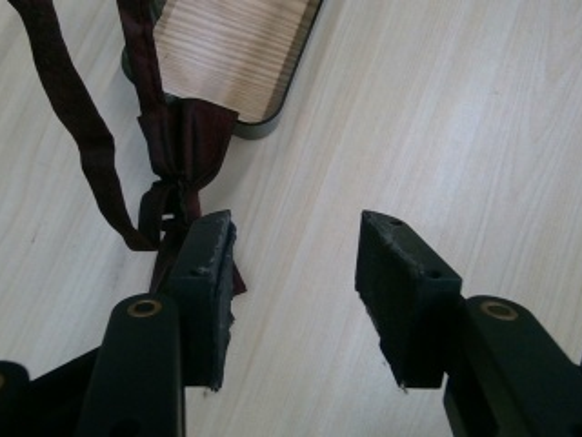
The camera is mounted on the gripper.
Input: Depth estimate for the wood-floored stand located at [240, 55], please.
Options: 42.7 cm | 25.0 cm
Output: 25.0 cm
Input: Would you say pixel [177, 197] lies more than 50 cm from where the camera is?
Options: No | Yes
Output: No
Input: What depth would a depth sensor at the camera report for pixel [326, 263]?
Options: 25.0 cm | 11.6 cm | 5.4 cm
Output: 25.0 cm
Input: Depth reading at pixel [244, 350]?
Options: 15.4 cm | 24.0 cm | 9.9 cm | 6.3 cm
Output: 24.0 cm
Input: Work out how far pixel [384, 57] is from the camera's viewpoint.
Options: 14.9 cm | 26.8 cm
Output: 26.8 cm
